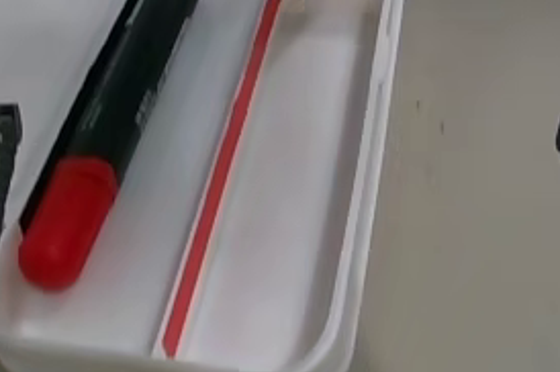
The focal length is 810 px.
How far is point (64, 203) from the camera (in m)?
0.205
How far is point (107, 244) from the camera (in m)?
0.215
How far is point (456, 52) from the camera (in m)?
0.247
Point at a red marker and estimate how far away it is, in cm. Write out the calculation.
Pixel: (78, 199)
Edge pixels: (87, 109), (140, 134)
Apparent span = √((140 − 87)² + (134 − 109)²) = 59 px
Actual span ≈ 1.6 cm
Distance = focal length × actual span / apparent span = 810 × 1.6 / 59 = 22.0 cm
